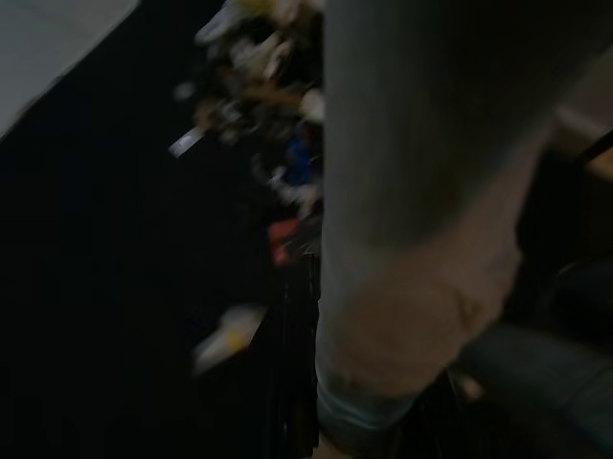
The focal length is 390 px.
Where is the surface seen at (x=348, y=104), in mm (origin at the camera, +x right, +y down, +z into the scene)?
(9, -29, 93)

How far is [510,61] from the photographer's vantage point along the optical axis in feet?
0.238

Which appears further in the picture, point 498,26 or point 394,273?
point 394,273

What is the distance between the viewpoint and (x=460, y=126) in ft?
0.265

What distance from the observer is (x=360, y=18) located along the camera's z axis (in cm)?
8.4

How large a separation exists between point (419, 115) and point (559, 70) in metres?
0.033

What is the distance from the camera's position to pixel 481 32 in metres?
0.071

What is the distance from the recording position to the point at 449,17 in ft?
0.235

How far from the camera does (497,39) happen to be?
0.233 feet

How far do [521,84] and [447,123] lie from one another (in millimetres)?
15

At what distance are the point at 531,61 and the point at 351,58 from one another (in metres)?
0.037

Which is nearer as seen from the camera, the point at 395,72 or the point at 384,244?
the point at 395,72

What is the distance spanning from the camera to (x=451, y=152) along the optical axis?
84mm

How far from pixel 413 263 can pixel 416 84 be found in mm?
47

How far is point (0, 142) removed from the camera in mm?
1009

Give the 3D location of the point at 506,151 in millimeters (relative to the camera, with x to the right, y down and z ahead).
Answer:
(42, -16, 84)

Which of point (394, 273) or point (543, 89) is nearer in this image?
point (543, 89)

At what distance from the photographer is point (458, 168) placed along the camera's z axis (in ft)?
0.283

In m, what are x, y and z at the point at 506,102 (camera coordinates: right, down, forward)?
(0.039, -0.025, 0.077)
